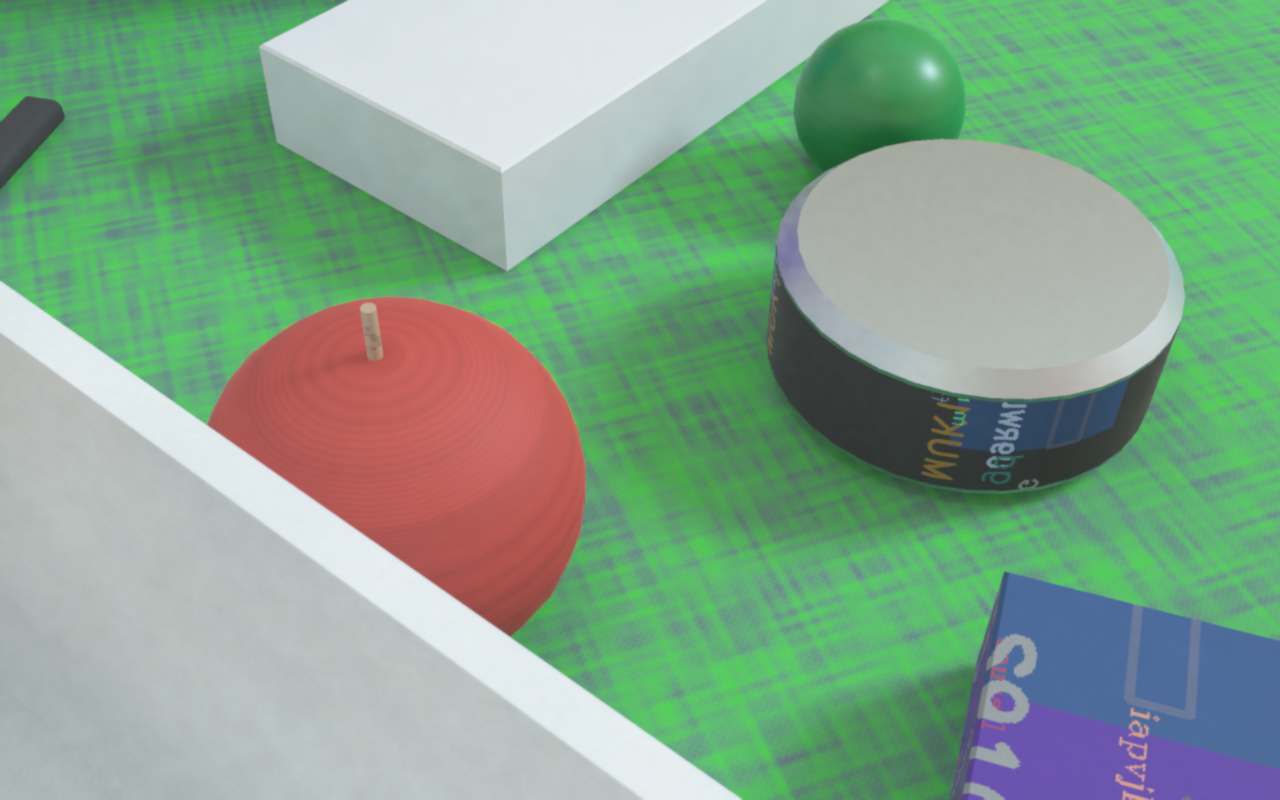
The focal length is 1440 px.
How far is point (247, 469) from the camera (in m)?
0.14
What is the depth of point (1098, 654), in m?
0.24
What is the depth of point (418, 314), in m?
0.24
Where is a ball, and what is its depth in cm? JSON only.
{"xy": [876, 91], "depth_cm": 34.3}
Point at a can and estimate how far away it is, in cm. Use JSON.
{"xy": [970, 315], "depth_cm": 28.6}
